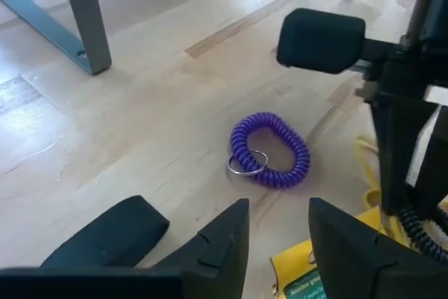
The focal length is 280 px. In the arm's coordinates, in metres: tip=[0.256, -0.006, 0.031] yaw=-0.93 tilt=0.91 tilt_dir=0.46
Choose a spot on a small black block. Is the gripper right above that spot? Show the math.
Small black block: pixel (115, 240)
Spot straight below the gripper: (254, 241)
Offset right in the picture ≈ -0.063 m
Offset up in the picture ≈ -0.009 m
Picture right, in the arm's axes = (cos(yaw), sin(yaw)) = (cos(-0.93), sin(-0.93)) = (0.598, -0.802)
Picture up, in the arm's axes = (-sin(yaw), cos(yaw)) = (0.802, 0.598)
Move = offset right × picture right + offset up × picture up = -0.063 × (0.598, -0.802) + (-0.009) × (0.802, 0.598) = (-0.045, 0.045) m
Target = tip + move = (0.256, -0.006) + (-0.045, 0.045) = (0.211, 0.039) m
Distance to move = √((-0.045)² + 0.045²) = 0.064 m
Lined up (within 0.02 m)? 0.064 ≥ 0.02, so no
